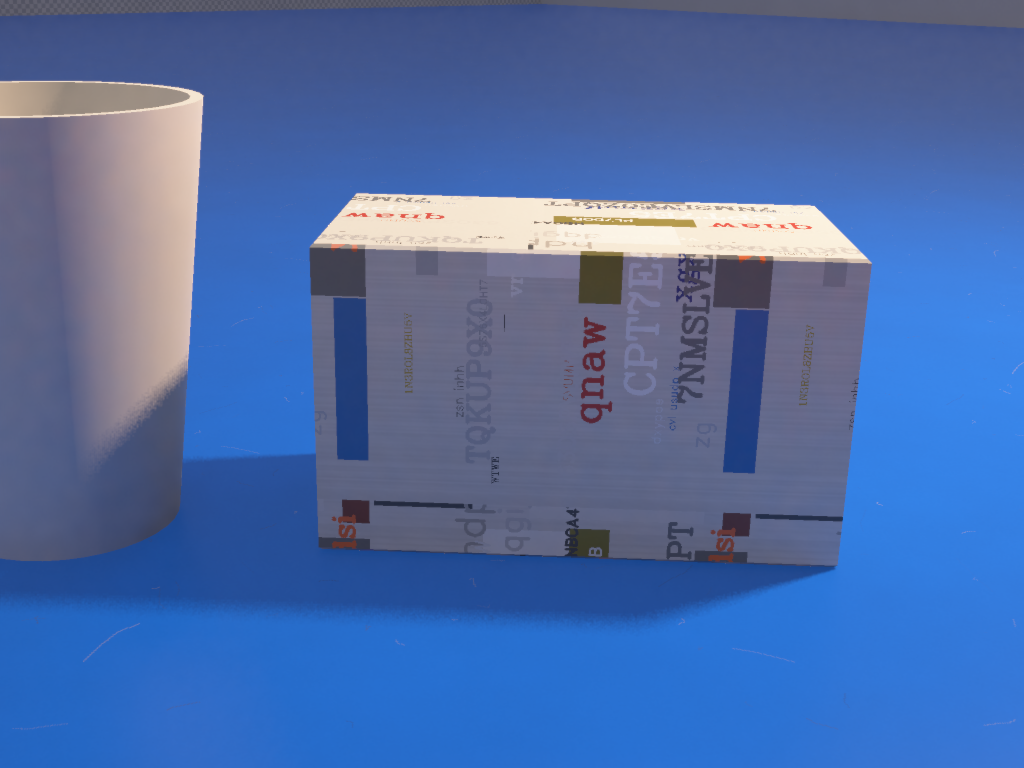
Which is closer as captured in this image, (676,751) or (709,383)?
(676,751)

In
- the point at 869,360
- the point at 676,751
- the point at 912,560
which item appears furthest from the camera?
the point at 869,360

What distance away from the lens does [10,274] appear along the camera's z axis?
271 mm

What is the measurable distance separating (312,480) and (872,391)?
199mm

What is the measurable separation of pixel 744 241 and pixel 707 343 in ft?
0.09

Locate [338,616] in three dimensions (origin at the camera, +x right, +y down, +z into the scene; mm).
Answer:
(-38, 51, 280)

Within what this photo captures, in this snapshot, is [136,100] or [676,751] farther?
[136,100]

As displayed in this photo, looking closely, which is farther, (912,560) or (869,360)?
(869,360)

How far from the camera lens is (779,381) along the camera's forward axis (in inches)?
11.49

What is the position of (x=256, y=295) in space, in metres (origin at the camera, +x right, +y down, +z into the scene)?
(-0.109, -0.038, 0.538)

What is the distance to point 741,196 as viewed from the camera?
0.79 metres

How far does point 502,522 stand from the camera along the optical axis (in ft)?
1.00

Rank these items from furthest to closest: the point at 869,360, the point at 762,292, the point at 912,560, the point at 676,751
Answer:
the point at 869,360 > the point at 912,560 > the point at 762,292 > the point at 676,751

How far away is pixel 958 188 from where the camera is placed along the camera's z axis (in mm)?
833

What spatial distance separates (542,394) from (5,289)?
120 millimetres

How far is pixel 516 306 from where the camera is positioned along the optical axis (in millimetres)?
289

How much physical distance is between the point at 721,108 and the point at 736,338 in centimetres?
101.3

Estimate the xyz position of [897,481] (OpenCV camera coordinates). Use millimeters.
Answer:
(109, 28, 359)

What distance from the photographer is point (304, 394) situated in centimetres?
41.9

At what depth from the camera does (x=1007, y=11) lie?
3056 millimetres

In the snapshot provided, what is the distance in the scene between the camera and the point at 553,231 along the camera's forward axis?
0.30 meters

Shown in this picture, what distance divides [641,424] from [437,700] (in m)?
0.08

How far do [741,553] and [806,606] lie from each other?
2.3 centimetres
